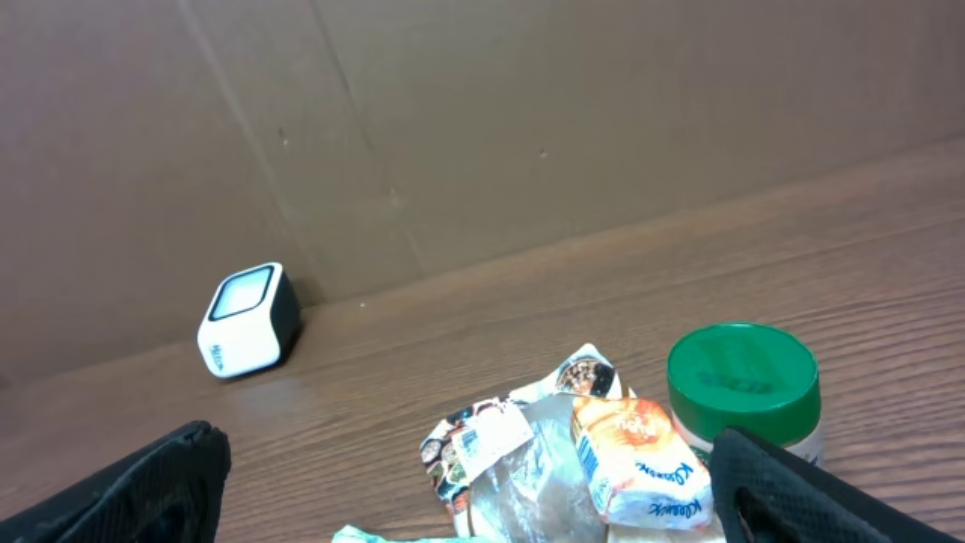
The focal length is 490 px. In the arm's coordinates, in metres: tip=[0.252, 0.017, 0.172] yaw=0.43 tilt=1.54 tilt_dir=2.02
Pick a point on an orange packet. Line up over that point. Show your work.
Orange packet: pixel (641, 462)
Where the gripper would land: below the picture
Offset right in the picture ≈ 0.040 m
Offset up in the picture ≈ 0.098 m
Picture right, in the arm's axes = (cos(yaw), sin(yaw)) = (cos(0.43), sin(0.43)) = (0.909, 0.417)
Picture up, in the arm's axes = (-sin(yaw), cos(yaw)) = (-0.417, 0.909)
Move = offset right × picture right + offset up × picture up = 0.040 × (0.909, 0.417) + 0.098 × (-0.417, 0.909) = (-0.005, 0.106) m
New position = tip + move = (0.252, 0.017) + (-0.005, 0.106) = (0.247, 0.123) m
Length of the move = √((-0.005)² + 0.106²) = 0.106 m
Already lined up (within 0.02 m)? 0.106 ≥ 0.02, so no
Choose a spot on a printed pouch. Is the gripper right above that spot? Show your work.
Printed pouch: pixel (498, 430)
Where the gripper would land: below the picture
Offset right in the picture ≈ -0.036 m
Offset up in the picture ≈ 0.164 m
Picture right, in the arm's axes = (cos(yaw), sin(yaw)) = (cos(0.43), sin(0.43)) = (0.909, 0.417)
Picture up, in the arm's axes = (-sin(yaw), cos(yaw)) = (-0.417, 0.909)
Move = offset right × picture right + offset up × picture up = -0.036 × (0.909, 0.417) + 0.164 × (-0.417, 0.909) = (-0.101, 0.134) m
New position = tip + move = (0.252, 0.017) + (-0.101, 0.134) = (0.151, 0.151) m
Length of the move = √((-0.101)² + 0.134²) = 0.168 m
Lined up (within 0.02 m)? 0.168 ≥ 0.02, so no
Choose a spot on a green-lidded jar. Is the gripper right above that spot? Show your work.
Green-lidded jar: pixel (742, 383)
Where the gripper would land: below the picture
Offset right in the picture ≈ 0.092 m
Offset up in the picture ≈ 0.107 m
Picture right, in the arm's axes = (cos(yaw), sin(yaw)) = (cos(0.43), sin(0.43)) = (0.909, 0.417)
Picture up, in the arm's axes = (-sin(yaw), cos(yaw)) = (-0.417, 0.909)
Move = offset right × picture right + offset up × picture up = 0.092 × (0.909, 0.417) + 0.107 × (-0.417, 0.909) = (0.039, 0.136) m
New position = tip + move = (0.252, 0.017) + (0.039, 0.136) = (0.291, 0.153) m
Length of the move = √(0.039² + 0.136²) = 0.141 m
Lined up (within 0.02 m)? 0.141 ≥ 0.02, so no
